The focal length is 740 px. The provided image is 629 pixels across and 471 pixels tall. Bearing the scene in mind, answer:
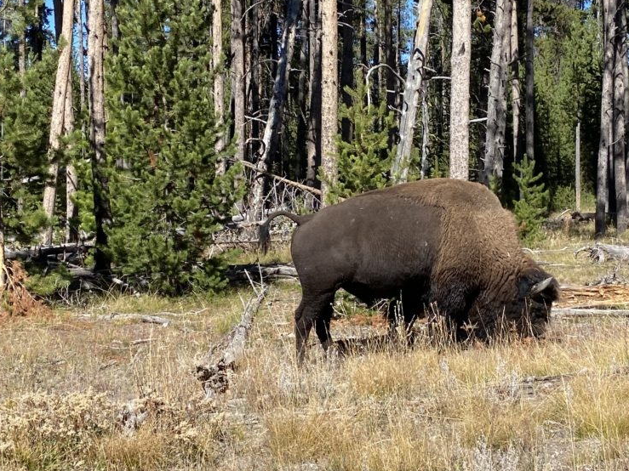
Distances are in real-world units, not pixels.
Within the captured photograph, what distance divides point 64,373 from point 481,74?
31512mm

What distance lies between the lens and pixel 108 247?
13.3 m

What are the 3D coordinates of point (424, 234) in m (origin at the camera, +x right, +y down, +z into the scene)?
(1.23, -0.02, 8.36)

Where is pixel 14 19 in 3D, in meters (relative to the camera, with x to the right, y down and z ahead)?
(-4.50, -3.24, 11.05)

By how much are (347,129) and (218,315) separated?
22.3 m

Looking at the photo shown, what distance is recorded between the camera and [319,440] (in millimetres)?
5196

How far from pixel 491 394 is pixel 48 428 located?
11.1 ft

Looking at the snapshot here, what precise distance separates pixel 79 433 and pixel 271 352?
3.21 m

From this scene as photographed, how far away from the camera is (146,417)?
537cm

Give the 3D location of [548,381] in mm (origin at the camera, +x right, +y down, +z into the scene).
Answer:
(2026, 1261, 6498)

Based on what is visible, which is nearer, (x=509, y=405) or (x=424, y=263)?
(x=509, y=405)

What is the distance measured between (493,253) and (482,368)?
2.00 metres

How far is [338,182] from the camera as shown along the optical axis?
39.3ft

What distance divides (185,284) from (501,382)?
8.47 m

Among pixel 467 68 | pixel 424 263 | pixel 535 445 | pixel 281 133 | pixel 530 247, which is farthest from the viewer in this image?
pixel 281 133

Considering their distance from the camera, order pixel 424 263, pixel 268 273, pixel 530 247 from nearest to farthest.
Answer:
pixel 424 263, pixel 268 273, pixel 530 247

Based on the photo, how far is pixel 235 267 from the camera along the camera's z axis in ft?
51.2

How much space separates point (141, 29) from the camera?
12747mm

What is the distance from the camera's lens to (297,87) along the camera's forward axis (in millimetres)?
38974

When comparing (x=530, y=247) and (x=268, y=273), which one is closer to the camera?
(x=268, y=273)

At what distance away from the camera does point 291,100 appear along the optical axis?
4233 cm

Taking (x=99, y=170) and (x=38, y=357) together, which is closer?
(x=38, y=357)

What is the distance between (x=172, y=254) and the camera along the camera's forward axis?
512 inches
